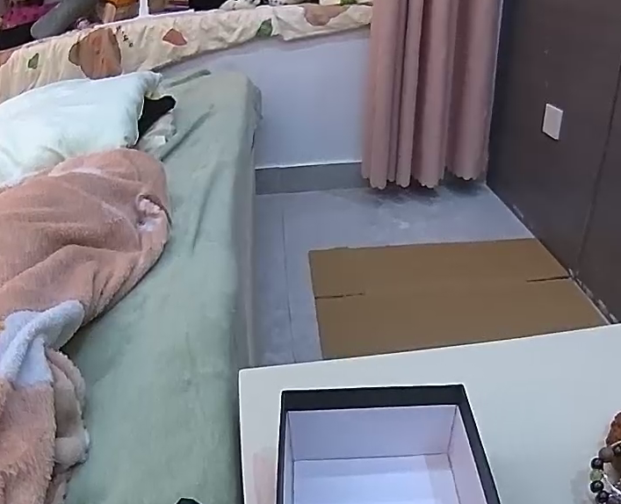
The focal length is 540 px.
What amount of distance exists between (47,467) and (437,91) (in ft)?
5.248

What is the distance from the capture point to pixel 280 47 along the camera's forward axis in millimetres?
1711

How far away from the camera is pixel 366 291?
1.343 meters

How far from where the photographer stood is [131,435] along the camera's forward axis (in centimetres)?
35.9

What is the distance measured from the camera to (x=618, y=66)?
42.07 inches

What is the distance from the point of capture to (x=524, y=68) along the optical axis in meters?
1.554

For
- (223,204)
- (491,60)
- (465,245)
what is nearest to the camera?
(223,204)

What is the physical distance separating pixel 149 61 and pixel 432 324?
125.1cm

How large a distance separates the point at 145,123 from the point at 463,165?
120.1 cm

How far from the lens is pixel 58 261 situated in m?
0.490

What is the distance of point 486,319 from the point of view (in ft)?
3.970

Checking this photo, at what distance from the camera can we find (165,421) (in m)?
0.370

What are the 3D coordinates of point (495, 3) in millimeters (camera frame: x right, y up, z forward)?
(548, 834, 1565)

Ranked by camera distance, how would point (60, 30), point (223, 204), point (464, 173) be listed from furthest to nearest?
point (60, 30) > point (464, 173) > point (223, 204)

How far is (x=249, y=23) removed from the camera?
65.50 inches

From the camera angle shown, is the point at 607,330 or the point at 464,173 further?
the point at 464,173

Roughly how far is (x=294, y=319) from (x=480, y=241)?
64.2 centimetres

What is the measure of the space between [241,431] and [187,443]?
0.040 metres

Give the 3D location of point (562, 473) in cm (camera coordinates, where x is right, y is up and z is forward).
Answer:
(15.8, -13.9, 29.6)

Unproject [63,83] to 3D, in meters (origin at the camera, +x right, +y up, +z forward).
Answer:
(-0.520, 0.361, 1.005)

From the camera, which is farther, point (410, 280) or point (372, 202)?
point (372, 202)

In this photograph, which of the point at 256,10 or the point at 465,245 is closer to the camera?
the point at 465,245

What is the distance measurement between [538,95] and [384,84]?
1.541 feet
